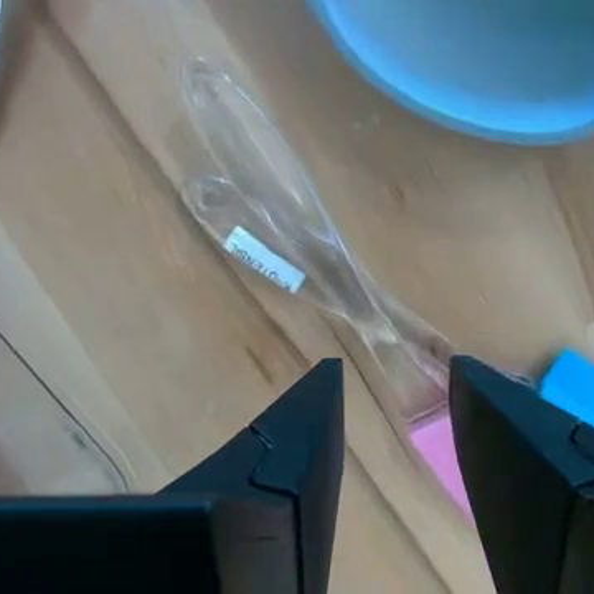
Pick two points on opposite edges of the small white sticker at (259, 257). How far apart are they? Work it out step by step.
True size ≈ 2.5 cm
Edge pixels: (230, 236), (299, 286)
Apparent size = √((299 - 230)² + (286 - 236)²) = 85 px
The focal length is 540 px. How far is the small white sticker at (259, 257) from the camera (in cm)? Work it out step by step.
Depth = focal length × true size / apparent size = 540 × 2.5 / 85 = 15.9 cm
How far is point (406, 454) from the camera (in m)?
0.161
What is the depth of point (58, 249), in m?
0.160
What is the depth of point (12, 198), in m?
0.159
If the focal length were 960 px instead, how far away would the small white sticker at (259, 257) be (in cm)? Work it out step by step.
Depth = focal length × true size / apparent size = 960 × 2.5 / 85 = 28.2 cm
